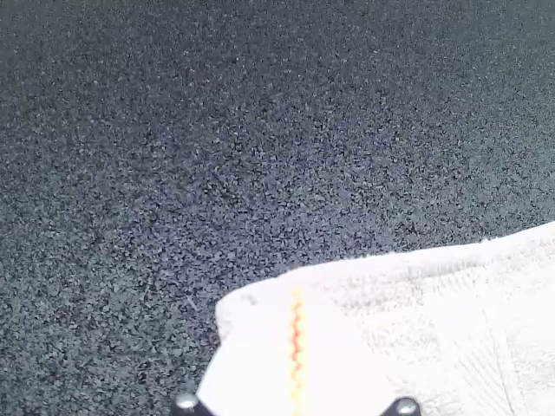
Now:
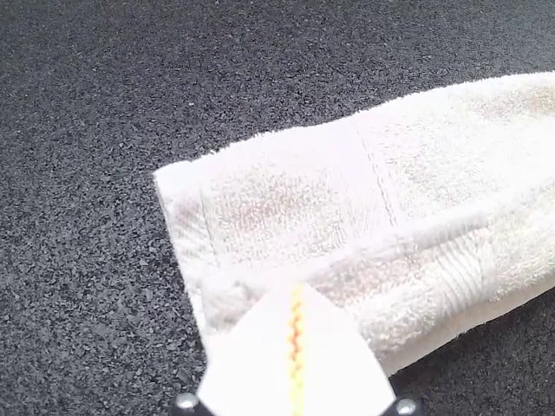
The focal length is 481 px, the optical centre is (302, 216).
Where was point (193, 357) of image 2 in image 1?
out of view
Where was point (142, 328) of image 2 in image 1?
out of view
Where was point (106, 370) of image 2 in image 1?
out of view
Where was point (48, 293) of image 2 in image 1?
out of view
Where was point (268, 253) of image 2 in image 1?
out of view
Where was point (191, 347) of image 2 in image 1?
out of view
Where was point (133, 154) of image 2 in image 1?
out of view
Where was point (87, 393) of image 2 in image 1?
out of view
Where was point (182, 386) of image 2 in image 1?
out of view
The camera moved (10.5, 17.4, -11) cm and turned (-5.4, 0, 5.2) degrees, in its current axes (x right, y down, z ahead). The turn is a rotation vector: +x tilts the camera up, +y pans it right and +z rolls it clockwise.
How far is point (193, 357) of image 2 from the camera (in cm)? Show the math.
Match in image 1: out of view, so can't triangulate
Depth by eye ≈ 16.8 cm
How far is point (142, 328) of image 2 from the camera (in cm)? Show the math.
Match in image 1: out of view, so can't triangulate
Depth by eye ≈ 17.1 cm
